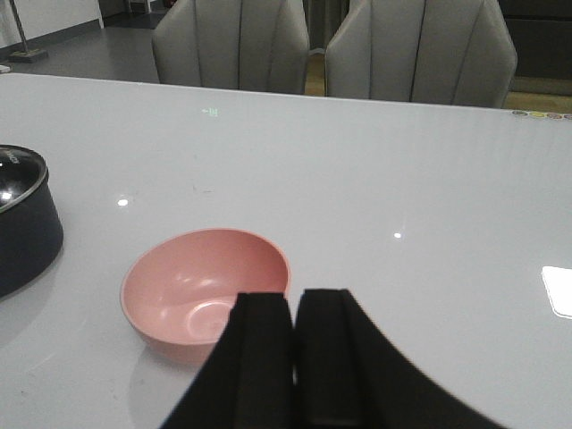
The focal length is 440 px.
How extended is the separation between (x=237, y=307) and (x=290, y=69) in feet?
3.798

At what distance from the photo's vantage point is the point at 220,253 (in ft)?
1.342

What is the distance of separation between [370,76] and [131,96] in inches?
24.56

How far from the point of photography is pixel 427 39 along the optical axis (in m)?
1.126

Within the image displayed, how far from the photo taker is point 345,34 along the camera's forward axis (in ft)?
3.659

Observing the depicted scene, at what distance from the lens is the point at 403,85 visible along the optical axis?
118.4 centimetres

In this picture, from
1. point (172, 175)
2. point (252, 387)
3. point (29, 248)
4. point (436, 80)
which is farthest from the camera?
point (436, 80)

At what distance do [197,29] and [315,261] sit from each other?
103.2 centimetres

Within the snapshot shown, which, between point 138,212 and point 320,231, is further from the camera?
point 138,212

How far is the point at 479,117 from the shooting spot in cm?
76.9

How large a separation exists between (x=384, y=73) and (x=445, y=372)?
3.161 feet

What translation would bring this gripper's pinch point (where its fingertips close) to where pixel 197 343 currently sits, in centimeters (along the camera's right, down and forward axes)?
(-6.1, 6.3, 18.3)

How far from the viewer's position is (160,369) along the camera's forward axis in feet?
1.150

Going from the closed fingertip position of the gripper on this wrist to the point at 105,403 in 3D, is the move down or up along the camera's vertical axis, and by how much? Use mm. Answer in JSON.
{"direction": "down", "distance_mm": 115}

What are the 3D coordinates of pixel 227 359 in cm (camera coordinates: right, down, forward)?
(-1.1, 3.0, 8.4)

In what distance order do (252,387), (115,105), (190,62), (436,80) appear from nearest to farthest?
(252,387) < (115,105) < (436,80) < (190,62)

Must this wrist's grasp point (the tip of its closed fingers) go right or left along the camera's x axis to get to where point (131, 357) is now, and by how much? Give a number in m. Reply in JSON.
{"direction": "left", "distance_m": 0.127}

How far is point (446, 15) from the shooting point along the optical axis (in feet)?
3.581

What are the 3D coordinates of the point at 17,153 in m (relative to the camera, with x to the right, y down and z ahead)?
(-0.290, -0.055, 0.483)

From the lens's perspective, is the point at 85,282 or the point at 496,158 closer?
the point at 85,282

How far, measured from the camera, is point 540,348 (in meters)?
0.367

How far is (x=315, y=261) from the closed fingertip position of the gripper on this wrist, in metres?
0.344

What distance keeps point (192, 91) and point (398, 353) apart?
2.875ft

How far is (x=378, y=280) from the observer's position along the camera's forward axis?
0.435m

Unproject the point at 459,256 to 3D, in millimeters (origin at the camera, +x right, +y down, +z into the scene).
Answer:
(185, 55, 463)

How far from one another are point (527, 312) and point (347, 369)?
0.386 metres

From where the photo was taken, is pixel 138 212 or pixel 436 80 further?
pixel 436 80
